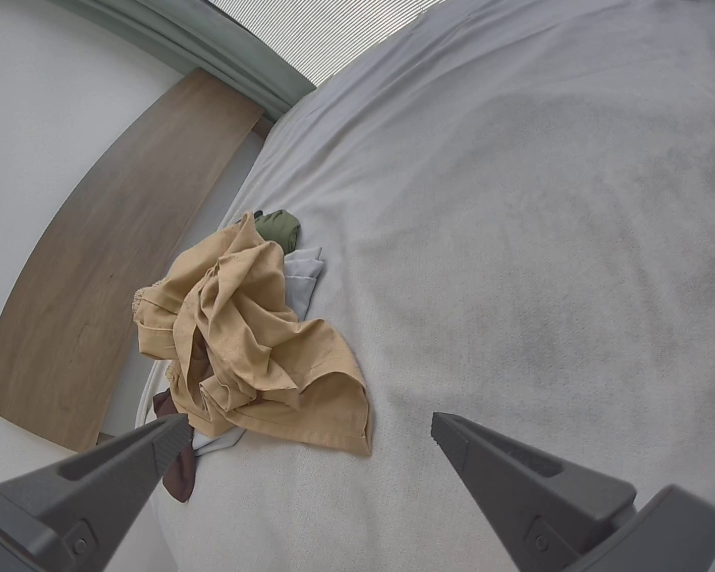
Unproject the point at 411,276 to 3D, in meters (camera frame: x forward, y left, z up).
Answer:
(0.218, -0.045, 0.008)

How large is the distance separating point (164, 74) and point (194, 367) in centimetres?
135.3

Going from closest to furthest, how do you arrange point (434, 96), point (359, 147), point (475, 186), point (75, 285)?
point (475, 186), point (434, 96), point (359, 147), point (75, 285)

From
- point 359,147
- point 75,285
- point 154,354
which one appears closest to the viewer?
point 154,354

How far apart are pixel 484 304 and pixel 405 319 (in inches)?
2.37

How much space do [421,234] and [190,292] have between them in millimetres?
244

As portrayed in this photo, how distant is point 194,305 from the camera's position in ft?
0.78

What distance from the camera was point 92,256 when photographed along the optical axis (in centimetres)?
50.5

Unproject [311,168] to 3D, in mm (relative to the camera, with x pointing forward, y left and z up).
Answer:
(463, 82, 222)

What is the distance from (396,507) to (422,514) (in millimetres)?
17

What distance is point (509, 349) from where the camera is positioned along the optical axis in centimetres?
14.6

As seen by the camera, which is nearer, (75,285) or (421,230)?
(421,230)

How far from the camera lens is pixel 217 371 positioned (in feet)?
0.72

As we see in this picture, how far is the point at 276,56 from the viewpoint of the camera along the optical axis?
0.83m

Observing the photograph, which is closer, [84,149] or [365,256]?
[365,256]

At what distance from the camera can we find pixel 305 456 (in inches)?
7.63

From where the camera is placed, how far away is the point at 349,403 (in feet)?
0.61

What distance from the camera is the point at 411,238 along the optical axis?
23.4cm

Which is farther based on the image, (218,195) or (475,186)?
(218,195)

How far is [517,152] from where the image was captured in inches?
7.68

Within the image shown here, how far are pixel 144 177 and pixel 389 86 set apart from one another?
79.2 centimetres

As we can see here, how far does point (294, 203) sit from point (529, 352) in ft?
1.34

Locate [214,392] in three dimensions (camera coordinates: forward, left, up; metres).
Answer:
(0.215, 0.133, -0.103)
